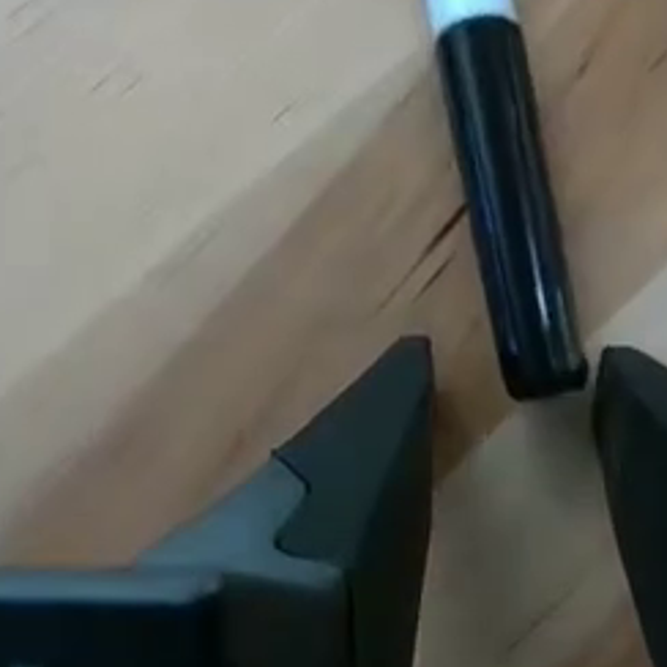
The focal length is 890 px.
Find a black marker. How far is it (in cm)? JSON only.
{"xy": [471, 1], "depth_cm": 10.6}
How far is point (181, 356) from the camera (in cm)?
10.3
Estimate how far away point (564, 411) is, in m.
0.104
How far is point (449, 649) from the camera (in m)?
0.098
